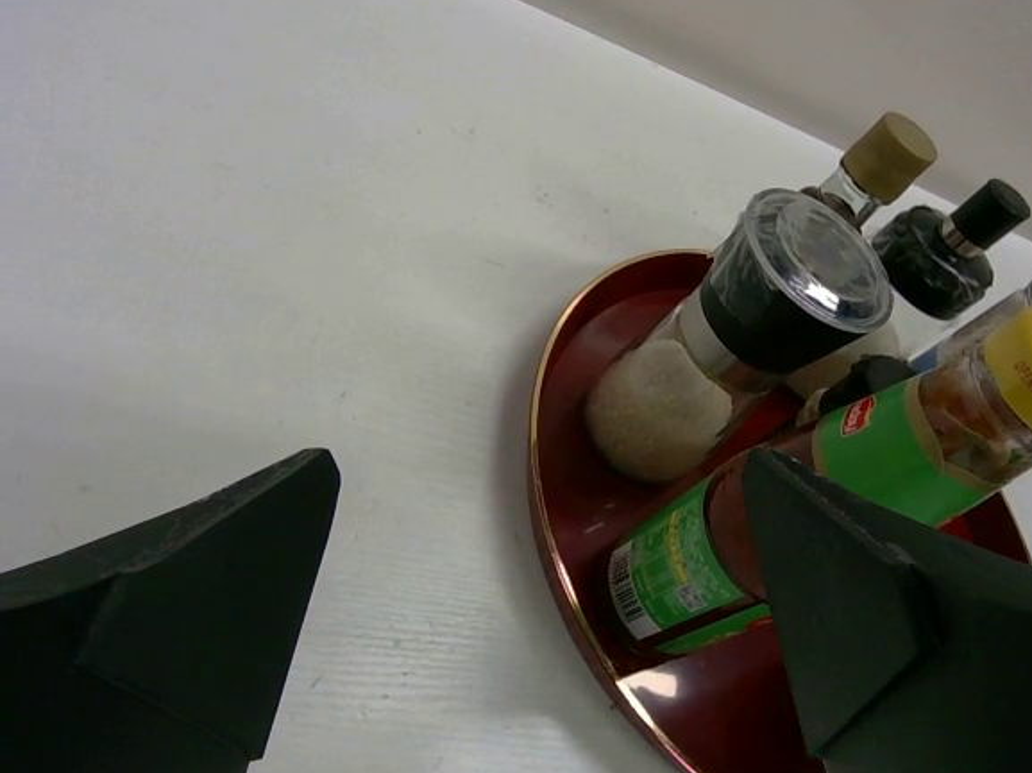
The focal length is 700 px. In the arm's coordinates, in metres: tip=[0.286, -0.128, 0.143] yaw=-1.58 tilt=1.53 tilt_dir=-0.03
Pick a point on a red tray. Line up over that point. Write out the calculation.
Red tray: at (712, 707)
Going straight down, the gripper lands at: (381, 636)
Gap right in the image ≈ 0.137 m
Gap up in the image ≈ -0.012 m
Image right, in the arm's axes = (cos(yaw), sin(yaw)) = (cos(-1.58), sin(-1.58)) = (-0.009, -1.000)
Image up, in the arm's axes = (-sin(yaw), cos(yaw)) = (1.000, -0.009)
Move = gap right × image right + gap up × image up = 0.137 × (-0.009, -1.000) + (-0.012) × (1.000, -0.009) = (-0.013, -0.137) m
Goal = tip + move = (0.286, -0.128) + (-0.013, -0.137) = (0.273, -0.265) m
Distance to move = √((-0.013)² + (-0.137)²) = 0.138 m
Lined up before the move (within 0.02 m)? 0.138 ≥ 0.02, so no
